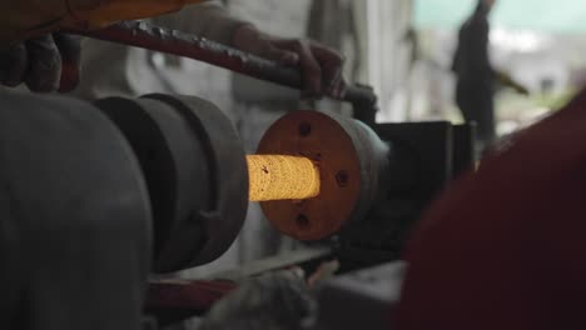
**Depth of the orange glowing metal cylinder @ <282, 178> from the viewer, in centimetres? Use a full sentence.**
Looking through the camera, the orange glowing metal cylinder @ <282, 178> is about 126.7 cm away.

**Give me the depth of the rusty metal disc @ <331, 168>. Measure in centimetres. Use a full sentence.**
The rusty metal disc @ <331, 168> sits 135.5 cm from the camera.

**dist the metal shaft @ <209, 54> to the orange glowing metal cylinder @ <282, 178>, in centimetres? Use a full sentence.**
A straight line from the metal shaft @ <209, 54> to the orange glowing metal cylinder @ <282, 178> would be 21.2 cm long.

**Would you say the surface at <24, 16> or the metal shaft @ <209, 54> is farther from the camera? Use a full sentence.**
Depth comparison of the surface at <24, 16> and the metal shaft @ <209, 54>: the farther is the metal shaft @ <209, 54>.

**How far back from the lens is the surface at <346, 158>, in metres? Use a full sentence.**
The surface at <346, 158> appears at a camera distance of 1.337 m.

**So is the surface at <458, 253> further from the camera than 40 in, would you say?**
no

